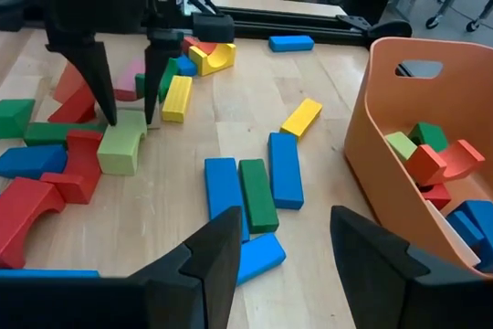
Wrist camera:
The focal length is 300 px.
Which is closer, the small green block at [425, 133] or the red block at [30, 197], to the gripper fingertips? Tell me briefly.
The answer is the red block.
Report the distance the yellow block at [176, 103] lies ahead of the fingertips along the gripper's heading. Tell me briefly.
That'd be 9.2 in.
How much do the fingers need to go left or right to get in line with the yellow block at [176, 103]? Tell me briefly.
That's 4.0 in left.
